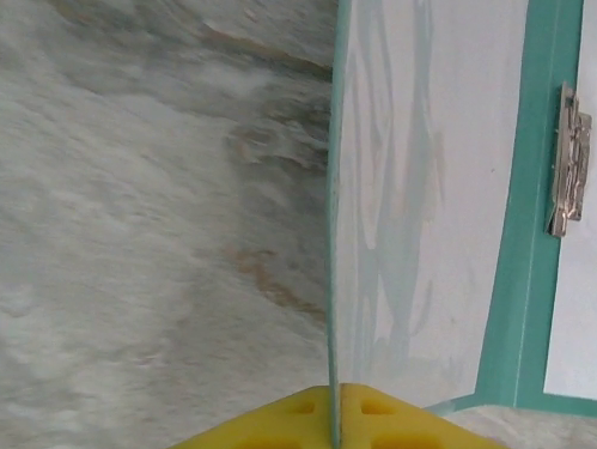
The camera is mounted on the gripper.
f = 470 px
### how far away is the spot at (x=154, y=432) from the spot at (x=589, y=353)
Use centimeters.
25.4 centimeters.

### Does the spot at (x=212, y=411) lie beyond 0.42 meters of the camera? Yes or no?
No.

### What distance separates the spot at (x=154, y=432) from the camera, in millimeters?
230 millimeters.

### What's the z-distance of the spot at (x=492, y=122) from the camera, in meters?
0.279 meters.

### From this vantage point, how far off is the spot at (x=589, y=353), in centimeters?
27.4 centimeters.

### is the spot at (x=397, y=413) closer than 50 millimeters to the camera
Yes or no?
No.

